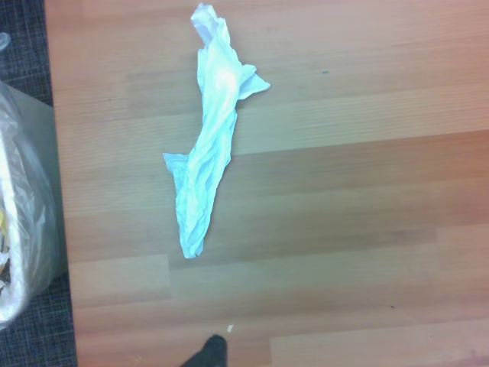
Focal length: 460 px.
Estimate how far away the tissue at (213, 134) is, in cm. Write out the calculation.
Physical size: about 18.8 cm
Edge pixels: (188, 258), (231, 47)
Size in pixels = sqrt((231 - 188)^2 + (258 - 47)^2) = 215 px
Depth = focal length * physical size / size in pixels = 460 * 18.8 / 215 = 40.2 cm
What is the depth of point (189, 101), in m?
0.410
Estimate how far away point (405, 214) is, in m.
0.407
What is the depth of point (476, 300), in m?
0.407
